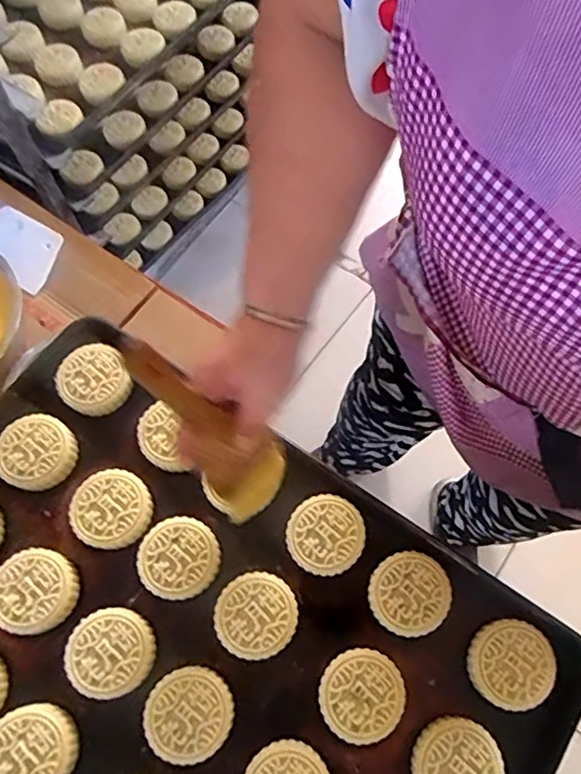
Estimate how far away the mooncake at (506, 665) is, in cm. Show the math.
Endpoints: (512, 619), (512, 712)
Physical size ~ 8.0 cm
Size in pixels = 712 - 619 = 93 px
Focal length ~ 580 px
Distance = focal length * physical size / size in pixels = 580 * 8.0 / 93 = 49.9 cm
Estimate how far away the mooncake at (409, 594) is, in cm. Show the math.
Endpoints: (409, 551), (409, 638)
Physical size ~ 7.8 cm
Size in pixels = 638 - 551 = 87 px
Distance = focal length * physical size / size in pixels = 580 * 7.8 / 87 = 52.0 cm
